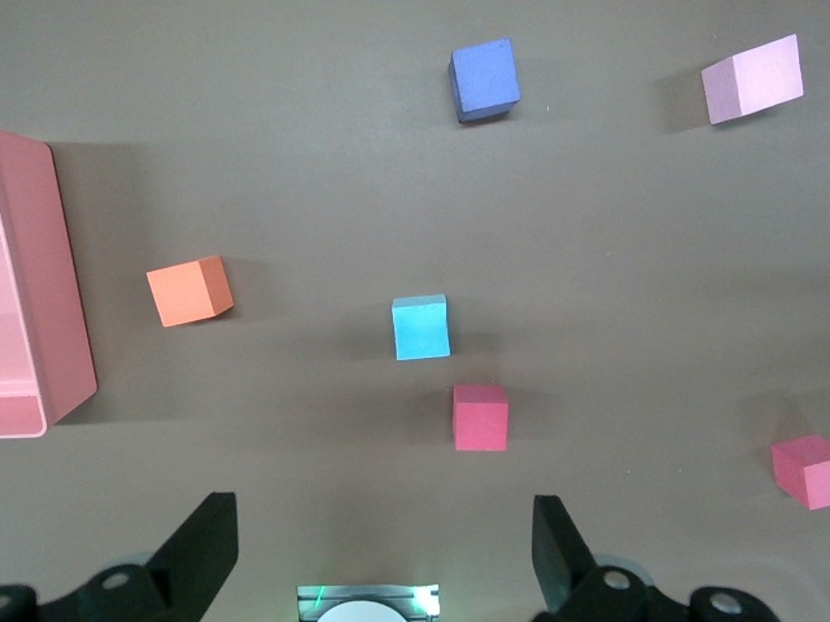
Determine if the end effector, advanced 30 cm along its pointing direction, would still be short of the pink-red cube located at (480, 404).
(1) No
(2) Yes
(2) Yes
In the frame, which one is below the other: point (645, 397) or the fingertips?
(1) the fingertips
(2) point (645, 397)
(1) the fingertips
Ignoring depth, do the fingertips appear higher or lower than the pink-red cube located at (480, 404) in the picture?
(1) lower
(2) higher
(1) lower
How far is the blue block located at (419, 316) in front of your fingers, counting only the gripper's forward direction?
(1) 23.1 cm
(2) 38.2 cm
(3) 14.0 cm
(2) 38.2 cm
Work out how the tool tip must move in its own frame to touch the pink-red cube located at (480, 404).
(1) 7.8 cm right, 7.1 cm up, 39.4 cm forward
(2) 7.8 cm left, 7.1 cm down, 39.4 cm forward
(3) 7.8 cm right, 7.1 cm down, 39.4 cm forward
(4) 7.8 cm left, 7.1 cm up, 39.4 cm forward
(3) 7.8 cm right, 7.1 cm down, 39.4 cm forward
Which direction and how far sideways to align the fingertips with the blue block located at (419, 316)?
1.0 cm right
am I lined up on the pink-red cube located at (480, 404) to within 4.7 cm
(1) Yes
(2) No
(2) No
